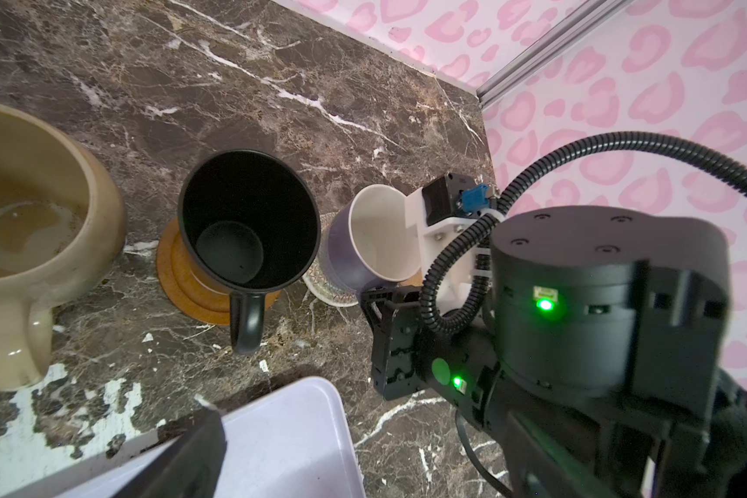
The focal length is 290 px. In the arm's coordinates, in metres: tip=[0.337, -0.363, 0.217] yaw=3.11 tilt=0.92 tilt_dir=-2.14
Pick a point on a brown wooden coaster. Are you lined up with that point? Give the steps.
Brown wooden coaster: at (180, 280)
Where the gripper would land, going straight down: (226, 382)
Gap right in the picture ≈ -0.046 m
Gap up in the picture ≈ 0.078 m
Picture right, in the arm's axes = (cos(yaw), sin(yaw)) = (cos(3.11), sin(3.11)) = (-1.000, 0.032)
Picture up, in the arm's axes = (-sin(yaw), cos(yaw)) = (-0.032, -1.000)
Move = gap right * picture right + gap up * picture up = -0.046 * (-1.000, 0.032) + 0.078 * (-0.032, -1.000) = (0.044, -0.079) m
New position = tip + move = (0.337, -0.363) + (0.044, -0.079) = (0.381, -0.442) m
Distance to move = sqrt(0.044^2 + (-0.079)^2) = 0.090 m
Lined up (within 0.02 m)? 0.090 >= 0.02, so no
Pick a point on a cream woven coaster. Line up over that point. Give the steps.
Cream woven coaster: at (329, 292)
Where the gripper would land, going straight down: (226, 382)
Gap right in the picture ≈ 0.094 m
Gap up in the picture ≈ 0.082 m
Picture right, in the arm's axes = (cos(yaw), sin(yaw)) = (cos(3.11), sin(3.11)) = (-1.000, 0.032)
Picture up, in the arm's axes = (-sin(yaw), cos(yaw)) = (-0.032, -1.000)
Move = gap right * picture right + gap up * picture up = 0.094 * (-1.000, 0.032) + 0.082 * (-0.032, -1.000) = (-0.097, -0.079) m
New position = tip + move = (0.337, -0.363) + (-0.097, -0.079) = (0.240, -0.442) m
Distance to move = sqrt((-0.097)^2 + (-0.079)^2) = 0.125 m
Lined up already (within 0.02 m)? 0.125 >= 0.02, so no
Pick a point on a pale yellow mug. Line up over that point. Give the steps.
Pale yellow mug: at (21, 217)
Where the gripper would land, going straight down: (226, 382)
Gap right in the picture ≈ -0.145 m
Gap up in the picture ≈ 0.106 m
Picture right, in the arm's axes = (cos(yaw), sin(yaw)) = (cos(3.11), sin(3.11)) = (-1.000, 0.032)
Picture up, in the arm's axes = (-sin(yaw), cos(yaw)) = (-0.032, -1.000)
Move = gap right * picture right + gap up * picture up = -0.145 * (-1.000, 0.032) + 0.106 * (-0.032, -1.000) = (0.142, -0.111) m
New position = tip + move = (0.337, -0.363) + (0.142, -0.111) = (0.479, -0.474) m
Distance to move = sqrt(0.142^2 + (-0.111)^2) = 0.180 m
Lined up already (within 0.02 m)? 0.180 >= 0.02, so no
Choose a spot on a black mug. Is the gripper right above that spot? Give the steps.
Black mug: at (248, 221)
Where the gripper would land, going straight down: (226, 382)
Gap right in the picture ≈ -0.002 m
Gap up in the picture ≈ 0.131 m
Picture right, in the arm's axes = (cos(yaw), sin(yaw)) = (cos(3.11), sin(3.11)) = (-1.000, 0.032)
Picture up, in the arm's axes = (-sin(yaw), cos(yaw)) = (-0.032, -1.000)
Move = gap right * picture right + gap up * picture up = -0.002 * (-1.000, 0.032) + 0.131 * (-0.032, -1.000) = (-0.002, -0.131) m
New position = tip + move = (0.337, -0.363) + (-0.002, -0.131) = (0.335, -0.494) m
Distance to move = sqrt((-0.002)^2 + (-0.131)^2) = 0.131 m
Lined up (within 0.02 m)? 0.131 >= 0.02, so no
